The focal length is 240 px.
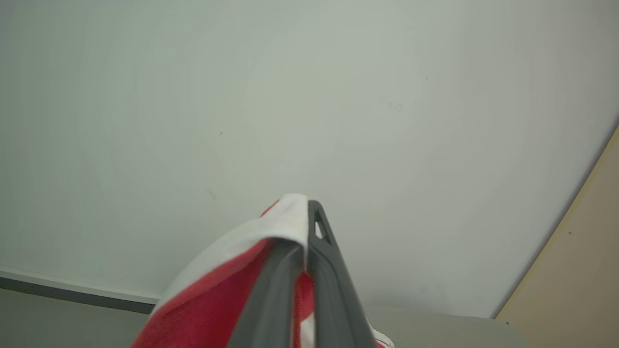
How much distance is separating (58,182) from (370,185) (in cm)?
80.9

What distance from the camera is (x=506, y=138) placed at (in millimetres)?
693

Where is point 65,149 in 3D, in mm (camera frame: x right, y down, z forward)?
(-578, -105, 532)

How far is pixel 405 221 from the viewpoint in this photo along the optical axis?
0.73 metres

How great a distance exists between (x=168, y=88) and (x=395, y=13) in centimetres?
58.6

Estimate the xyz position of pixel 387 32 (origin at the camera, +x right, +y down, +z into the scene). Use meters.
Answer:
(0.199, -0.409, 0.586)

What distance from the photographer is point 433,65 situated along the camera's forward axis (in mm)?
621

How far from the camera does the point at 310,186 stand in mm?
672

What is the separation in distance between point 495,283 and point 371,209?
1.744ft

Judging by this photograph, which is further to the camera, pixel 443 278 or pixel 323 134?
pixel 443 278

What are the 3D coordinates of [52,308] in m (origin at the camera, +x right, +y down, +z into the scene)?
(-0.702, 0.316, 0.601)

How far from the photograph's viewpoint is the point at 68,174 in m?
0.55

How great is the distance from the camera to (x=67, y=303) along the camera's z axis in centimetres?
62.6

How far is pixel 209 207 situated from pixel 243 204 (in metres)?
0.09

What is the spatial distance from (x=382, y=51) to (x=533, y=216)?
2.225ft

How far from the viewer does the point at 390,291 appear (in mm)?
808

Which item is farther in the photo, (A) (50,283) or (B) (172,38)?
(A) (50,283)

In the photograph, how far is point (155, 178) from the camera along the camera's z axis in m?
0.59

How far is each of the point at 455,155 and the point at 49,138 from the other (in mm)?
1031

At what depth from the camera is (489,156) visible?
67.8 centimetres

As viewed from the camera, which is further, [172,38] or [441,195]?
[441,195]
